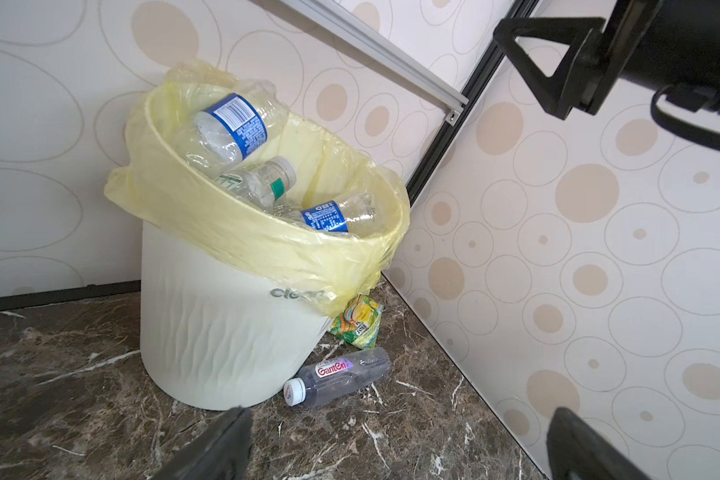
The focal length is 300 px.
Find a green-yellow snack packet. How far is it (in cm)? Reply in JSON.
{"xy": [356, 323], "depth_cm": 57.7}
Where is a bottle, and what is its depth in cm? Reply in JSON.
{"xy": [333, 378], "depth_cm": 43.9}
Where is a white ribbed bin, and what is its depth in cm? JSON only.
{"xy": [229, 334], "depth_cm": 29.2}
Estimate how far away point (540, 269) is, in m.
0.64
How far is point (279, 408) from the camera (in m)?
0.42
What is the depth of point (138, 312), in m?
0.41
